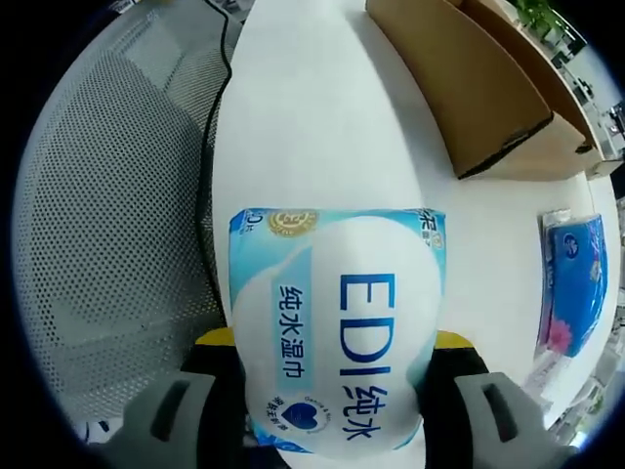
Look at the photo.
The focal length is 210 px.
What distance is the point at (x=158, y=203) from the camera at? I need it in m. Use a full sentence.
Relative to the camera, the point at (x=158, y=203) sits at a depth of 0.110 m.
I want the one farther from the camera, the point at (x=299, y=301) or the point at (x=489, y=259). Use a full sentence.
As for the point at (x=299, y=301) and the point at (x=489, y=259), the farther away is the point at (x=489, y=259).
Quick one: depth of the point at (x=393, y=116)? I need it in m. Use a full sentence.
Looking through the camera, the point at (x=393, y=116) is about 0.127 m away.
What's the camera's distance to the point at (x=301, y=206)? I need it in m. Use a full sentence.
The z-distance from the camera to the point at (x=301, y=206) is 0.123 m.
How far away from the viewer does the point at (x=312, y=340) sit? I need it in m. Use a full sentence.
Seen from the camera, the point at (x=312, y=340) lies at a depth of 0.061 m.
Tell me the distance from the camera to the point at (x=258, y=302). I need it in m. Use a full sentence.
The point at (x=258, y=302) is at a depth of 0.063 m.
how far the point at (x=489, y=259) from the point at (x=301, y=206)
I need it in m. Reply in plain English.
Straight-line distance, the point at (x=489, y=259) to the point at (x=301, y=206): 0.139 m.
